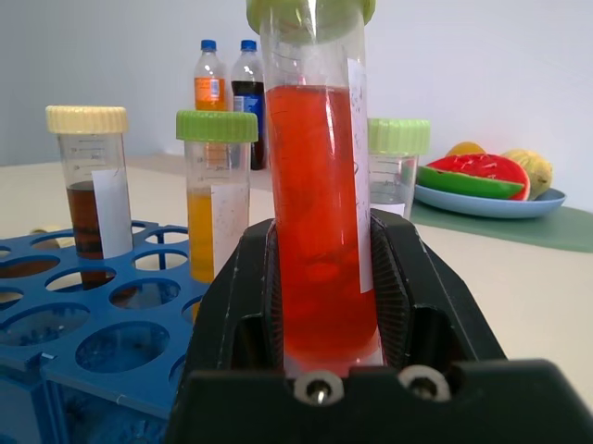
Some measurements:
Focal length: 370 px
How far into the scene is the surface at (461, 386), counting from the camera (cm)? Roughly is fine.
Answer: 6 cm
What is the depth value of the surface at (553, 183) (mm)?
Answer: 539 mm
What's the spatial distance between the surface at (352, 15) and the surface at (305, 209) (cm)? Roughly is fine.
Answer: 5 cm
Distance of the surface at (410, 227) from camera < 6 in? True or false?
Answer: true
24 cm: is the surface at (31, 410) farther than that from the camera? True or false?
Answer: false
